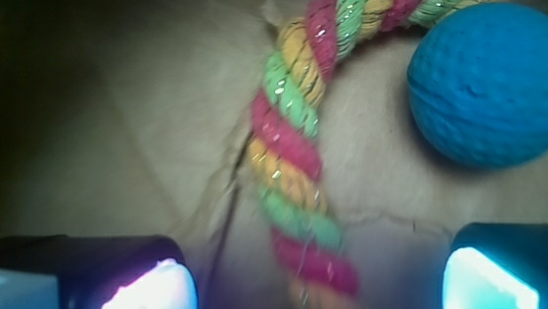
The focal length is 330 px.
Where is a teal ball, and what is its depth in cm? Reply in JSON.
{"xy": [494, 84], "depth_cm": 6.6}
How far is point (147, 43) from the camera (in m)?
0.098
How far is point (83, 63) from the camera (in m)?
0.097
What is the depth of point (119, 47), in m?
0.098
